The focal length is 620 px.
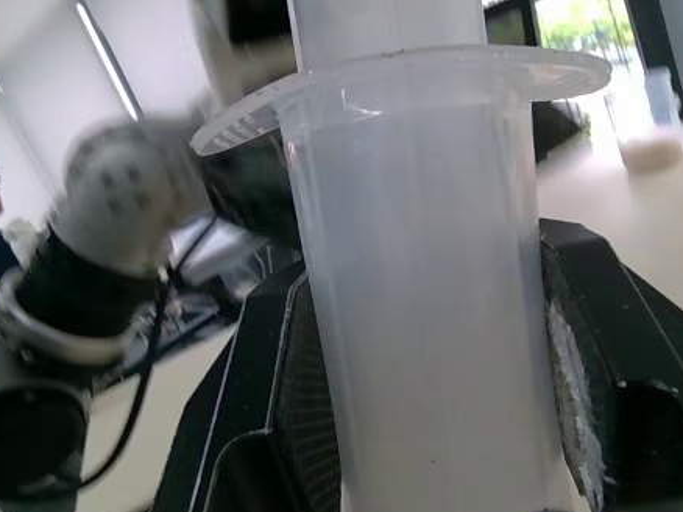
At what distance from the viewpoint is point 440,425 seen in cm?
8.2

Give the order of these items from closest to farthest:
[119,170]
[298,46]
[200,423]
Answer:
[200,423], [298,46], [119,170]

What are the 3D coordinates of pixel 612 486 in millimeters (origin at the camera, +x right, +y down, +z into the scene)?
(29, 24, 64)

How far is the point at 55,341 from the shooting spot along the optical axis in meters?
0.282

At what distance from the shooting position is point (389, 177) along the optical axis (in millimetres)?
77

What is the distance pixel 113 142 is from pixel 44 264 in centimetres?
6.4

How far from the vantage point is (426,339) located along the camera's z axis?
0.262ft

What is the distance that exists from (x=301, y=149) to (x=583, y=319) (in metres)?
0.041

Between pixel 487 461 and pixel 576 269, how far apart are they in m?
0.029

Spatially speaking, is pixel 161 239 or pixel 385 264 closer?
pixel 385 264

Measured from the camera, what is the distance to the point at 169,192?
0.858 feet

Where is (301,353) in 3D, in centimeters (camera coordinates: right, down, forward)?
(-0.5, 1.2, 7.7)

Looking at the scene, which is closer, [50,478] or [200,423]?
[200,423]

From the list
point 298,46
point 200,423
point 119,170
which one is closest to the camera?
point 200,423

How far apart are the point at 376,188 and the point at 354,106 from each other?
0.010 metres

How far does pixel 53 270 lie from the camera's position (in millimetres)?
273

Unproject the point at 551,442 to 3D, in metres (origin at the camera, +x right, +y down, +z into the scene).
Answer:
(0.029, 0.026, 0.085)

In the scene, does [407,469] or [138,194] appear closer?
[407,469]

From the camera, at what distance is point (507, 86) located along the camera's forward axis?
0.254 feet

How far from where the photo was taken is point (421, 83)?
0.074 meters

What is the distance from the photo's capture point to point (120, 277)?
0.284 m

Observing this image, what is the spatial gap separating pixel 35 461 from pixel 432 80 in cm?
29.8

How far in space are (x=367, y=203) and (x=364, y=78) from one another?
1.5 centimetres
